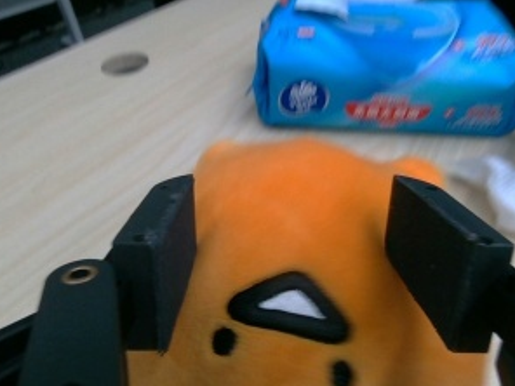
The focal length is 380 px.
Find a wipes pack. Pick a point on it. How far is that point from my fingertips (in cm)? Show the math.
Where the fingertips would meet: at (291, 202), depth ≈ 11.4 cm
Wipes pack: at (395, 66), depth ≈ 26.2 cm
Forward = object depth - fingertip depth = 26.2 - 11.4 = 14.8 cm
Right of the fingertips ≈ 8.5 cm
Down from the fingertips ≈ -8.5 cm
Distance = sqrt(forward^2 + right^2 + down^2) = sqrt(14.8^2 + 8.5^2 + (-8.5)^2) = 19.1 cm
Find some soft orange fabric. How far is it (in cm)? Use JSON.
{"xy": [293, 195], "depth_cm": 13.7}
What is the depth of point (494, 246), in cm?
7.0
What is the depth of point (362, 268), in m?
0.12
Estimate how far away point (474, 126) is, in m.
0.28
